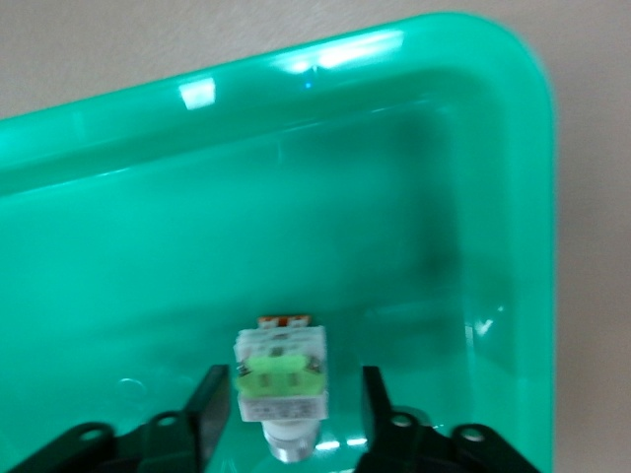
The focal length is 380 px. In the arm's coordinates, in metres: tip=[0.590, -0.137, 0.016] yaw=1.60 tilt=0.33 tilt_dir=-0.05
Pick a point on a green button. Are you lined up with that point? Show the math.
Green button: at (280, 374)
Where the gripper would land: (294, 385)
Offset right in the picture: about -0.005 m
Offset up in the picture: about 0.012 m
Picture right, in the arm's axes = (cos(yaw), sin(yaw)) = (cos(1.60), sin(1.60)) = (-0.029, 1.000)
Picture up, in the arm's axes = (-sin(yaw), cos(yaw)) = (-1.000, -0.029)
Move = offset right * picture right + offset up * picture up = -0.005 * (-0.029, 1.000) + 0.012 * (-1.000, -0.029) = (-0.012, -0.005) m
Goal = tip + move = (0.590, -0.137) + (-0.012, -0.005) = (0.578, -0.142) m
Length of the move = sqrt((-0.012)^2 + (-0.005)^2) = 0.013 m
Lined up (within 0.02 m)? 0.013 < 0.02, so yes
